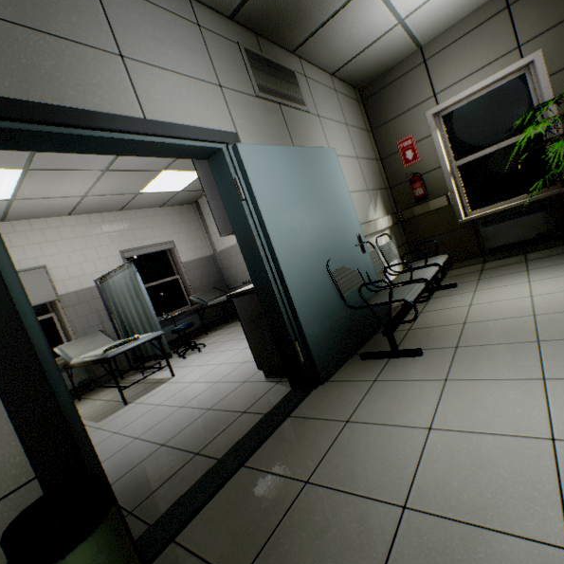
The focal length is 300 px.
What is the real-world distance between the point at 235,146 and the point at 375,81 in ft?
12.6

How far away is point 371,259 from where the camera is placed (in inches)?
135

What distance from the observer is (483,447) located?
53.9 inches

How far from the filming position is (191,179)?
20.9 ft

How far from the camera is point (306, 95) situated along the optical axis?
3613 mm

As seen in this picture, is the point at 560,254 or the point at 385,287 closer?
the point at 385,287

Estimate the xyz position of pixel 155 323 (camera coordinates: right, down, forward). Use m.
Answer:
(-2.05, 0.68, 4.93)

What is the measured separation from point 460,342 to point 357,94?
14.5 ft

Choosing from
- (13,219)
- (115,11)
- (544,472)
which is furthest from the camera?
(13,219)

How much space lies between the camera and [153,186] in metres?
5.98

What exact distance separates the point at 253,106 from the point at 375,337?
2.54m

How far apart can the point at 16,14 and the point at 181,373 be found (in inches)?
159

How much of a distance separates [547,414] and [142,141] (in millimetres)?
2602

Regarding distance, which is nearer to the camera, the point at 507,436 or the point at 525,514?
the point at 525,514

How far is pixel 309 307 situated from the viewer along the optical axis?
2538 mm

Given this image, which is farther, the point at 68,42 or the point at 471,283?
the point at 471,283

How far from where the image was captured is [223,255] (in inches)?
318

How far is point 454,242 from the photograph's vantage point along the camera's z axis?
4.84 metres

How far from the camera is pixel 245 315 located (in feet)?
9.95

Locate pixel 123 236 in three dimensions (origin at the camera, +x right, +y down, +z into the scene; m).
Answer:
(-3.48, -1.00, 6.68)

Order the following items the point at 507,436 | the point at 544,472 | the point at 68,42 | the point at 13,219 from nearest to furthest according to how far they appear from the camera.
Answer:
the point at 544,472, the point at 507,436, the point at 68,42, the point at 13,219

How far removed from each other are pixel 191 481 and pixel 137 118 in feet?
7.36

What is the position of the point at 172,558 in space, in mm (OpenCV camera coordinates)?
(-503, 1265, 1372)
